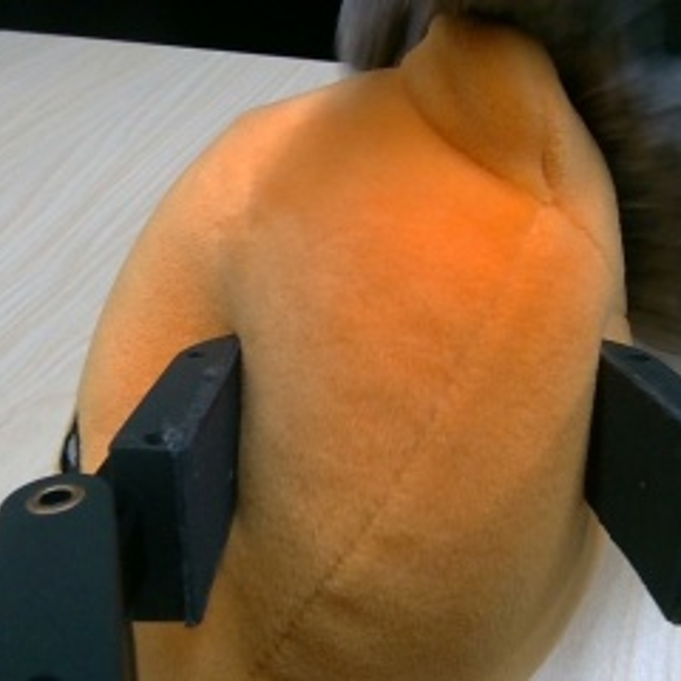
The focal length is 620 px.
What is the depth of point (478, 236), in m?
0.087
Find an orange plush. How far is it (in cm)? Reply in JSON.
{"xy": [381, 234], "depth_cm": 8.9}
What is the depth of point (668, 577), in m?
0.074
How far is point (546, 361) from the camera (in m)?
0.084
